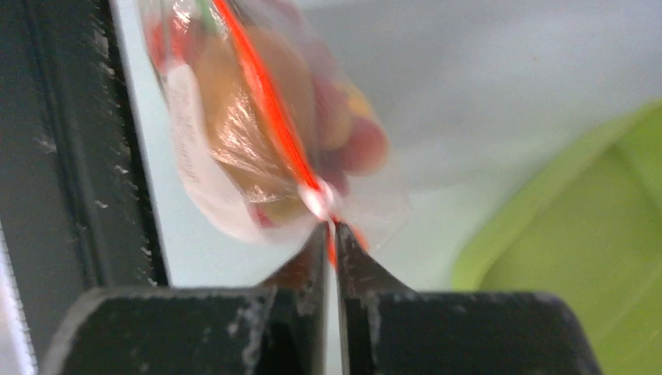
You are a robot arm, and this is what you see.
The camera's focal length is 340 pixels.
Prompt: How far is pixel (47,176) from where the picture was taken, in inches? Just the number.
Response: 12.2

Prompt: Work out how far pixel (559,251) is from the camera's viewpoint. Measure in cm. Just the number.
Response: 43.0

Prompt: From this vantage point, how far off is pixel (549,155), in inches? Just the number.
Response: 16.5

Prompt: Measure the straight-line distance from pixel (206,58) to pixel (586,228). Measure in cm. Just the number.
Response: 49.8

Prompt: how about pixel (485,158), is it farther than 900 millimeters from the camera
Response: no

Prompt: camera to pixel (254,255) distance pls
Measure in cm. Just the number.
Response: 35.8

